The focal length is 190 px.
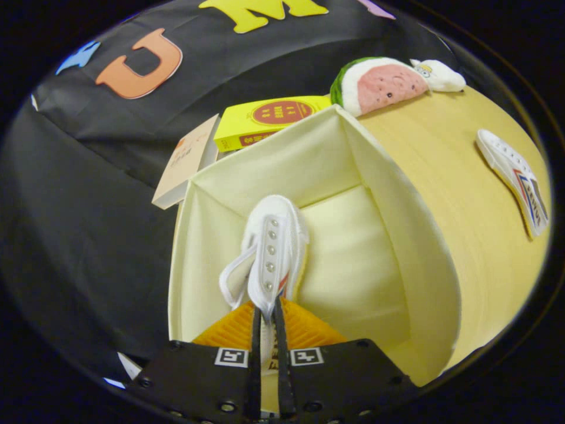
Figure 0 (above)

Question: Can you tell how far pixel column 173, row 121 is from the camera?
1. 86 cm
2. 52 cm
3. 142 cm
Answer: 2

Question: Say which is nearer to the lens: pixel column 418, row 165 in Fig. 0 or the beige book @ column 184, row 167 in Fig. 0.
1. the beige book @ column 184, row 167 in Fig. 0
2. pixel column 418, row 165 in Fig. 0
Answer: 2

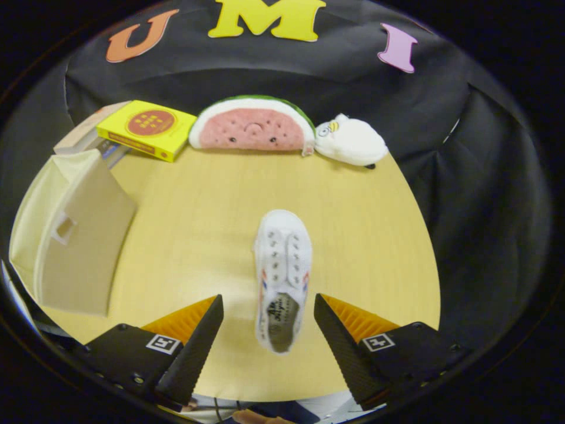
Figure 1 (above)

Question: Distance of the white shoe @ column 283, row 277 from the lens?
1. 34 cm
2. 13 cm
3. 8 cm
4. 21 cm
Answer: 4

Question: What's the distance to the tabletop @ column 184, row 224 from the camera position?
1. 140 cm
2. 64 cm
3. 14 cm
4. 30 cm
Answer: 4

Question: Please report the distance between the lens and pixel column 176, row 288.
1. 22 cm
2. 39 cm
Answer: 1

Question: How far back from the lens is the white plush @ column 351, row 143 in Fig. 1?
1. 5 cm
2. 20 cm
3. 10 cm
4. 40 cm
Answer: 4

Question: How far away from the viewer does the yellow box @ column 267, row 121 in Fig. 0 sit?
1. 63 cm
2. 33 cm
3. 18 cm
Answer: 2

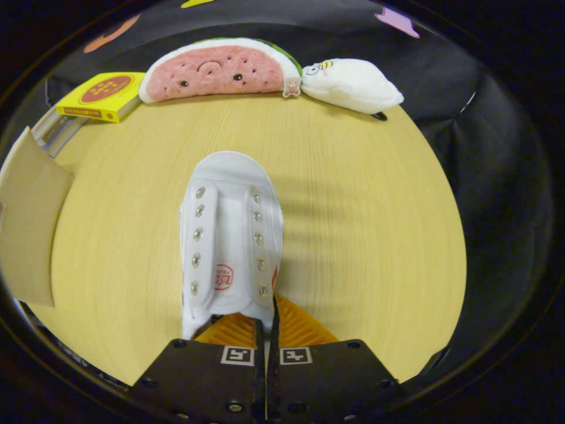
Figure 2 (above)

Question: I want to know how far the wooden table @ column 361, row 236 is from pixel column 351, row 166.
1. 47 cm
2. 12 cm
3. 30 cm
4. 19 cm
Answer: 2

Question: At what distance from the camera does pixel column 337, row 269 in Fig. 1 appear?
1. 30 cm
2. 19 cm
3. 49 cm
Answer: 1

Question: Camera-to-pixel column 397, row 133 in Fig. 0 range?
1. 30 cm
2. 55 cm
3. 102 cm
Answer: 1

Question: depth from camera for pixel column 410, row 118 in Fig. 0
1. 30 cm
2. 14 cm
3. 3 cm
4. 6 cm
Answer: 1

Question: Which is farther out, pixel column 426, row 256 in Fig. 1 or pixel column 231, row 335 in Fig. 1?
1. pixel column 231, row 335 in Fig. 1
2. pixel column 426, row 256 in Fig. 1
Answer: 2

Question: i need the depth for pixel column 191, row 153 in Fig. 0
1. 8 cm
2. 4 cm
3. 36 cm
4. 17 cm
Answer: 3

